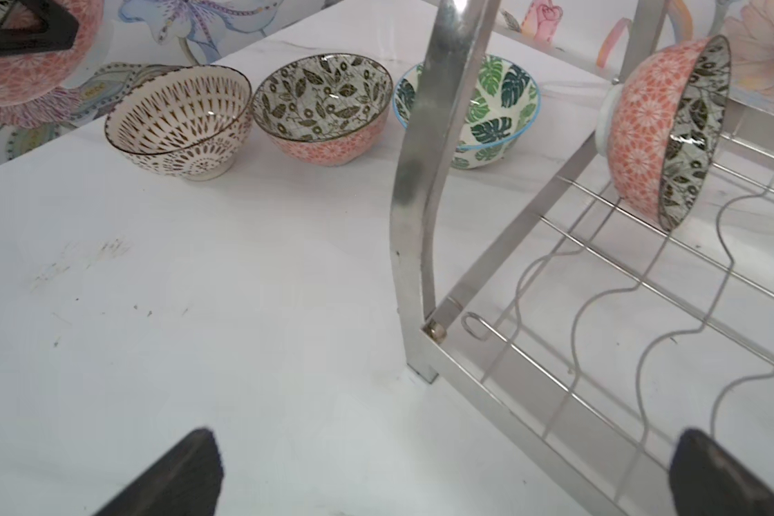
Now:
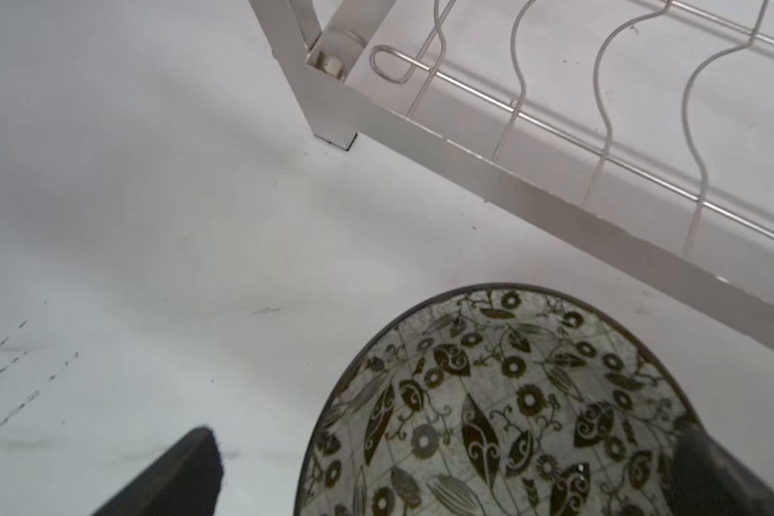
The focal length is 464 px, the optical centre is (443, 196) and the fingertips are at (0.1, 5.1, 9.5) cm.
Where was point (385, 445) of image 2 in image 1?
out of view
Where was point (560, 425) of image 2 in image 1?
out of view
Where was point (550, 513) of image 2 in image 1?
out of view
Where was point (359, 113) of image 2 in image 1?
[445, 364]
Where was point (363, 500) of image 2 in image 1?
out of view
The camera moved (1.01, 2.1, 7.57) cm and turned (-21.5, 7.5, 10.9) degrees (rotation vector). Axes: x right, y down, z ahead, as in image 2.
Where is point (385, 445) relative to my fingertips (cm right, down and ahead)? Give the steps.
Match in image 1: out of view, so can't triangulate
Depth by eye ≈ 15.4 cm
Right of the camera ≈ -1.9 cm
Down from the camera ≈ 7.8 cm
From the fingertips = (right, down, depth) - fingertips = (-1.9, 7.8, 15.4) - (0.1, 5.1, 9.5) = (-2.0, 2.7, 5.9) cm
Between the fingers? no
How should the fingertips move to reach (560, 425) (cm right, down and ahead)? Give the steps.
Match in image 1: out of view, so can't triangulate
Depth by eye ≈ 15.6 cm
Right of the camera ≈ 4.0 cm
Down from the camera ≈ 7.2 cm
From the fingertips = (right, down, depth) - fingertips = (4.0, 7.2, 15.6) - (0.1, 5.1, 9.5) = (3.9, 2.1, 6.1) cm
Between the fingers? no
